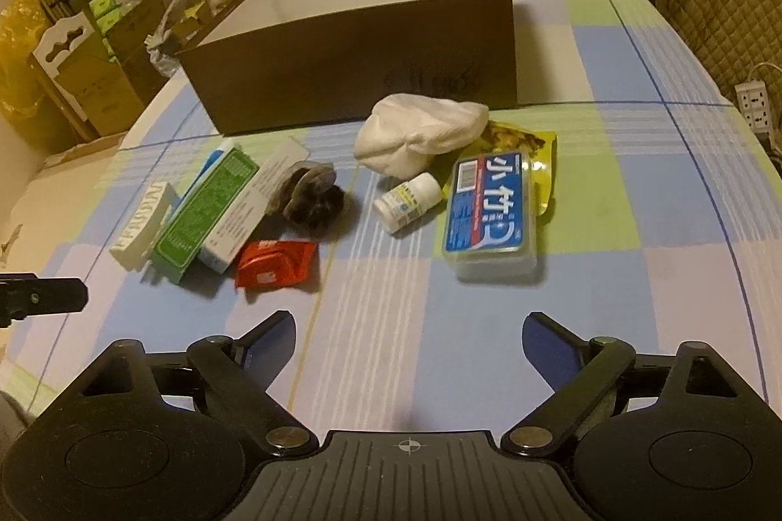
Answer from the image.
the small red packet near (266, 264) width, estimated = 35 millimeters
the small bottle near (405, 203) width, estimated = 27 millimeters
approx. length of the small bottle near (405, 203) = 50 millimeters
